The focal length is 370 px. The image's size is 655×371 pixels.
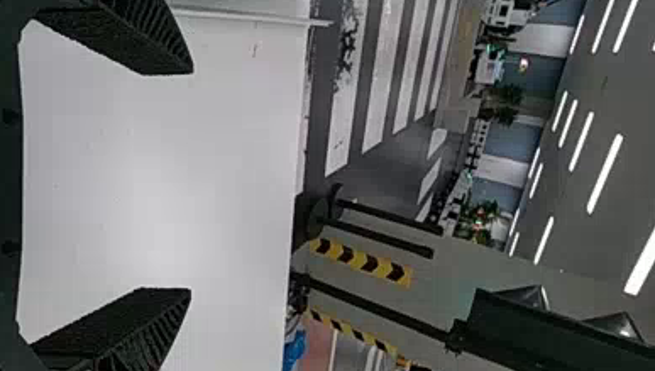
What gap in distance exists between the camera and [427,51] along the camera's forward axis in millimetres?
4590

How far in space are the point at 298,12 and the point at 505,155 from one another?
15980mm

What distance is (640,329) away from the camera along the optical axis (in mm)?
2257

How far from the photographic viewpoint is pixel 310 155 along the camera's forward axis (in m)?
2.443

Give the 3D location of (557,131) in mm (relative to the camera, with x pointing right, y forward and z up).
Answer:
(6706, 10555, 1582)

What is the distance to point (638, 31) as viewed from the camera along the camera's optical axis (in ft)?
18.929

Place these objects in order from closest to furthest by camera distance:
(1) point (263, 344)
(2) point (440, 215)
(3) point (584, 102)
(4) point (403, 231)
(1) point (263, 344) → (4) point (403, 231) → (3) point (584, 102) → (2) point (440, 215)

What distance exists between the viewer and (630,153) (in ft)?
15.317

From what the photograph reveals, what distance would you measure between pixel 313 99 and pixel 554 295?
2.120m

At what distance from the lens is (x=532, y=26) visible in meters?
13.126

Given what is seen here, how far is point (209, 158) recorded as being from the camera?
18.73 inches

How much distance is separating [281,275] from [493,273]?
2384 mm

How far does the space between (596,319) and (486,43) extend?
7938 mm

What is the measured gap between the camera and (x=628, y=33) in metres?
6.293

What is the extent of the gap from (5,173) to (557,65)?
15960 millimetres

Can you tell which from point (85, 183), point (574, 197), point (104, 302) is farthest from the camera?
point (574, 197)

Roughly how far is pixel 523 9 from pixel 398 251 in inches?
316.18

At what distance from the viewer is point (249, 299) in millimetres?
663

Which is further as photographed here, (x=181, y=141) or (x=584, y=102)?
(x=584, y=102)

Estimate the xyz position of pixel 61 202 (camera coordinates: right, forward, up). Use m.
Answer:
(-0.236, 0.325, -0.015)

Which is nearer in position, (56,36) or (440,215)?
(56,36)

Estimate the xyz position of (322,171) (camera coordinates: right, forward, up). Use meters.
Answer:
(-0.037, 2.683, 0.100)
